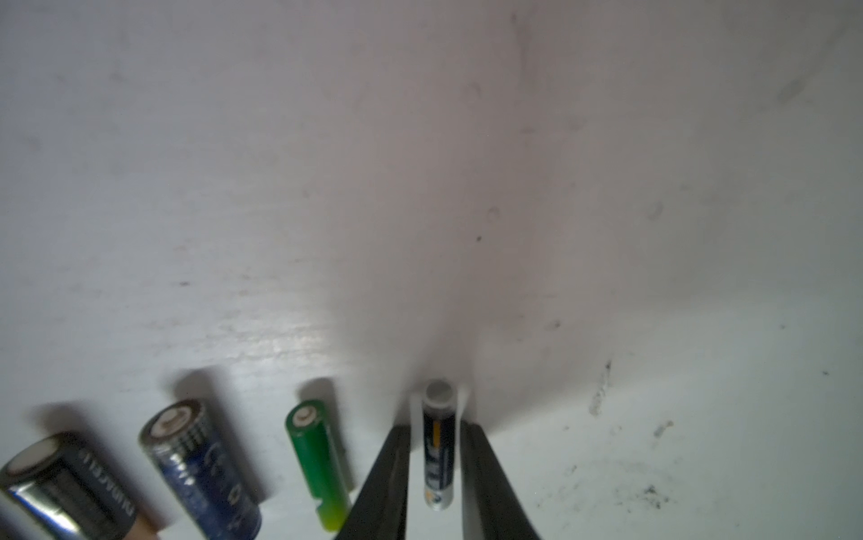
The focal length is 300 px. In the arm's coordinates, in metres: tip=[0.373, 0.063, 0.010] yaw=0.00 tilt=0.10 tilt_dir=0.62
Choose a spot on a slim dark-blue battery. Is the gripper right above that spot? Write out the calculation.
Slim dark-blue battery: at (438, 448)
Going straight down, the gripper lands at: (432, 440)
Gap right in the picture: about 0.001 m
Gap up in the picture: about 0.007 m (as if seen from straight overhead; perspective puts the point's pixel below the landing spot)
Picture right, in the arm's axes = (cos(yaw), sin(yaw)) = (cos(0.00), sin(0.00)) = (1.000, 0.000)
Picture up, in the arm's axes = (-sin(yaw), cos(yaw)) = (0.000, 1.000)
Move = gap right * picture right + gap up * picture up = 0.001 * (1.000, 0.000) + 0.007 * (0.000, 1.000) = (0.001, 0.007) m
Goal = tip + move = (0.373, 0.063) + (0.001, 0.007) = (0.374, 0.070) m
Distance to move = sqrt(0.001^2 + 0.007^2) = 0.007 m
Lined up (within 0.02 m)? 0.007 < 0.02, so yes
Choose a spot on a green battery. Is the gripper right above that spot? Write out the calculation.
Green battery: at (319, 467)
Going straight down, the gripper lands at: (432, 440)
Gap right in the picture: about -0.032 m
Gap up in the picture: about 0.005 m (as if seen from straight overhead; perspective puts the point's pixel below the landing spot)
Picture right, in the arm's axes = (cos(yaw), sin(yaw)) = (cos(0.00), sin(0.00)) = (1.000, 0.000)
Picture up, in the arm's axes = (-sin(yaw), cos(yaw)) = (0.000, 1.000)
Move = gap right * picture right + gap up * picture up = -0.032 * (1.000, 0.000) + 0.005 * (0.000, 1.000) = (-0.032, 0.005) m
Goal = tip + move = (0.373, 0.063) + (-0.032, 0.005) = (0.341, 0.068) m
Distance to move = sqrt((-0.032)^2 + 0.005^2) = 0.032 m
Lined up (within 0.02 m)? 0.032 >= 0.02, so no
